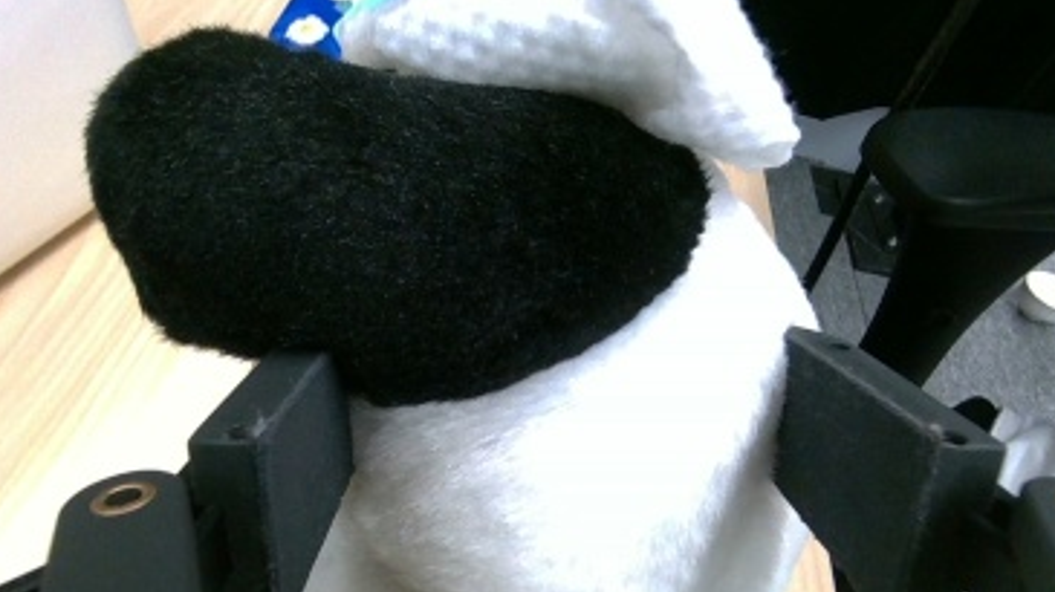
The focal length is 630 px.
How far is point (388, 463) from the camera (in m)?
0.09
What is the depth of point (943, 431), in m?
0.07
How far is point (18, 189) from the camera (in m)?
0.27
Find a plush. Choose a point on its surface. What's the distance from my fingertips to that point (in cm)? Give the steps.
Where the fingertips would meet: at (556, 362), depth: about 11.4 cm
Plush: at (440, 209), depth: about 7.8 cm
Forward = object depth - fingertip depth = 7.8 - 11.4 = -3.6 cm
Right of the fingertips: about -1.7 cm
Down from the fingertips: about -2.1 cm
Total distance = sqrt(forward^2 + right^2 + down^2) = sqrt((-3.6)^2 + (-1.7)^2 + (-2.1)^2) = 4.5 cm
